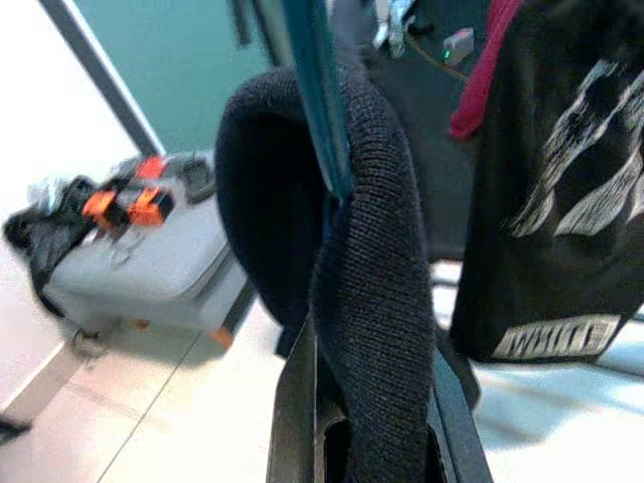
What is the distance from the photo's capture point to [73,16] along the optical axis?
1198 millimetres

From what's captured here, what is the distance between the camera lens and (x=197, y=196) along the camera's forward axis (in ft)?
3.397

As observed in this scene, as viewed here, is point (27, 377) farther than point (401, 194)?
Yes

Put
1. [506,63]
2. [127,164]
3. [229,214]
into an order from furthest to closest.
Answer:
[127,164], [506,63], [229,214]

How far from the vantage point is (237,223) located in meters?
0.114

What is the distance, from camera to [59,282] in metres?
1.006

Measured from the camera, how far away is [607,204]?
1.274ft

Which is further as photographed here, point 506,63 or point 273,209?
point 506,63

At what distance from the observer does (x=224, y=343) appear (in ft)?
3.683

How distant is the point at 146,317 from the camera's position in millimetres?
1009

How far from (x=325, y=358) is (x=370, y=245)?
2.2 centimetres

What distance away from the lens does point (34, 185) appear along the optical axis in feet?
3.644

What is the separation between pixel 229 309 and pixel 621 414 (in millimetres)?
863

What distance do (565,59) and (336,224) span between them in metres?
0.327

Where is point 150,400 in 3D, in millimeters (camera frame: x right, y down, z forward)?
(-452, 439, 1073)

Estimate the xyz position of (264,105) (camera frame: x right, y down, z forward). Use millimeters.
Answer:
(-12, -26, 83)

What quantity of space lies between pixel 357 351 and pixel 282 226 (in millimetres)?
61

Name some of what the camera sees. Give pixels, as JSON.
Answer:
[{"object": "blue hanger", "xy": [313, 94]}]
